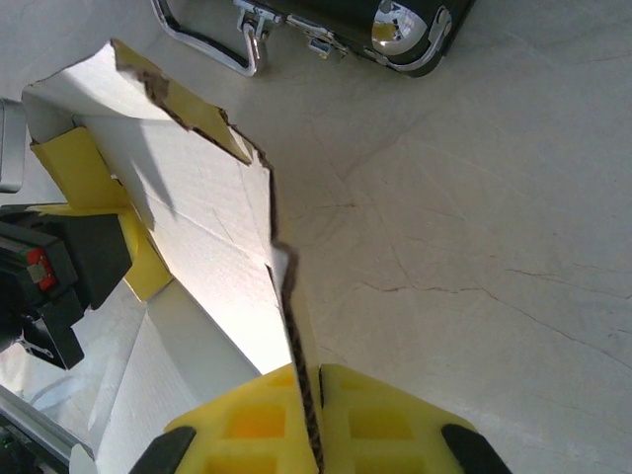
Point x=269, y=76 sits 247mm from the camera.
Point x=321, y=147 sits 234mm from the camera.
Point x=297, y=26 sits 183mm from the camera.
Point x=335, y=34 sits 169mm from the camera.
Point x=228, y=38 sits 257mm from the camera.
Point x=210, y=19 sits 262mm from the camera.
